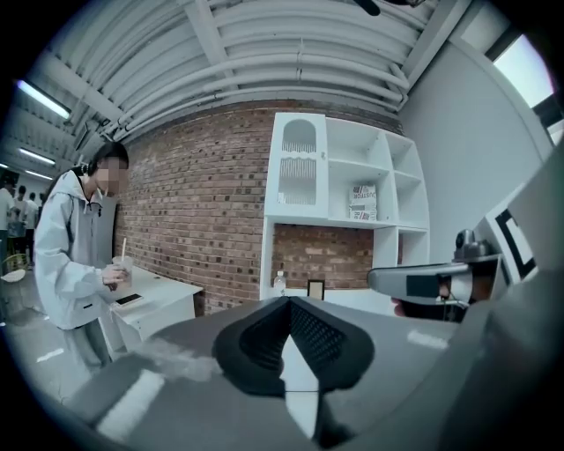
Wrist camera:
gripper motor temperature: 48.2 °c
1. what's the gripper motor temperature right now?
the gripper motor is at 48.2 °c.
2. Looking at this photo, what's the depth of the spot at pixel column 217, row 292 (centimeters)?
Close to 88.1 cm.
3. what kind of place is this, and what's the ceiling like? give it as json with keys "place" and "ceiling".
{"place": "indoor room", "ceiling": "white with exposed beams and pipes"}
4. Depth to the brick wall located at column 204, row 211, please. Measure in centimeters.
The depth is 93.5 cm.
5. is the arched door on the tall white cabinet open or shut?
the arched cabinet door is shut.
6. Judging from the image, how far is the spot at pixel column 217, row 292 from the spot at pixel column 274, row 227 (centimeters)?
Straight line: 65.2 cm.
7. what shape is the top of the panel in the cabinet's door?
the top of the door panel is a rounded arch.
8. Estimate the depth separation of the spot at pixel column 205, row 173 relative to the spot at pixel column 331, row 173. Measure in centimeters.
Roughly 23.3 cm.
